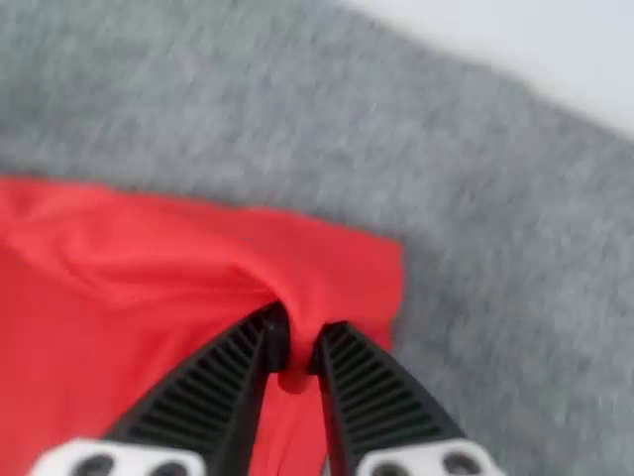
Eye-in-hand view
Operator: From where the camera stands, is the spot at (541, 436) or the red shirt at (148, 297) closer?
Robot: The red shirt at (148, 297)
Operator: In this image, which is closer: the spot at (346, 51) or the spot at (91, 179)?
Robot: The spot at (91, 179)
Operator: Where along the depth axis is the spot at (268, 72), counting from the camera?
Robot: 22.7 centimeters
Operator: Distance of the spot at (551, 220) from the lens?
Robot: 23.8 centimeters
Operator: How far does the spot at (551, 220) sit from the red shirt at (148, 297)?
Robot: 20.2 centimeters
